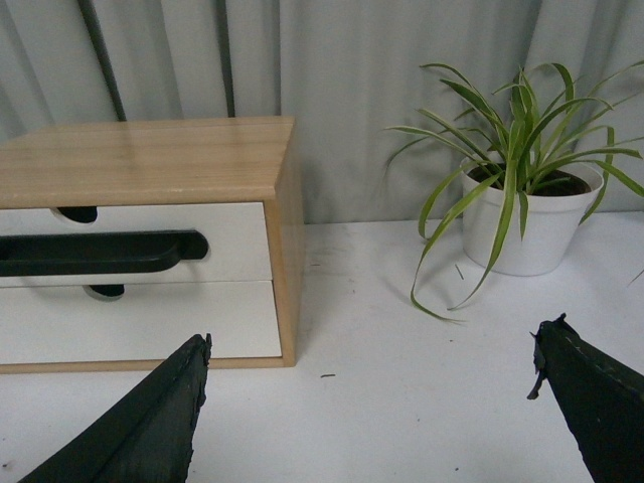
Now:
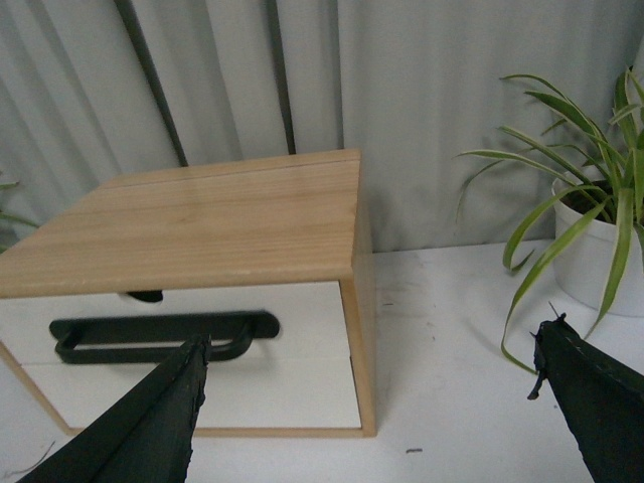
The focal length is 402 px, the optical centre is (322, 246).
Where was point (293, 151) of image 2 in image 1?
[232, 115]
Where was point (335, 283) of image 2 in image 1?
[259, 203]
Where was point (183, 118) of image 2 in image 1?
[125, 73]
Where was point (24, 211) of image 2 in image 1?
out of view
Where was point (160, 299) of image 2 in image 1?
[93, 219]
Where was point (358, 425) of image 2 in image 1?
[279, 353]
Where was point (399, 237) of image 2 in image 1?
[330, 210]
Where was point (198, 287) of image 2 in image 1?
[132, 204]
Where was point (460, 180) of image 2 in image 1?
[385, 157]
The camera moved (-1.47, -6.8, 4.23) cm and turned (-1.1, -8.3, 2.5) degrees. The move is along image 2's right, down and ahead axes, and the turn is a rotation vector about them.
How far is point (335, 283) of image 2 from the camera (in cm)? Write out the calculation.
In image 1: (259, 203)
Lens distortion: small
Without the rotation = (259, 203) rotated by (1.1, 8.3, -2.5) degrees = (316, 197)
Shift in y = 197 − 283 = -86 px
Pixels from centre = 197 − 246 = -49 px
Depth = (focal length × move down − pixels from centre × move ahead) / shift = (402 × (-6.8) − (-49) × 4.23) / (-86) = (-2733.6 − (-207.27)) / (-86) = -2526.33 / (-86) = 29.4 cm
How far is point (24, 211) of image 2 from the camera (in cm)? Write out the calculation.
In image 1: out of view, so can't triangulate
Depth by eye ≈ 70.4 cm
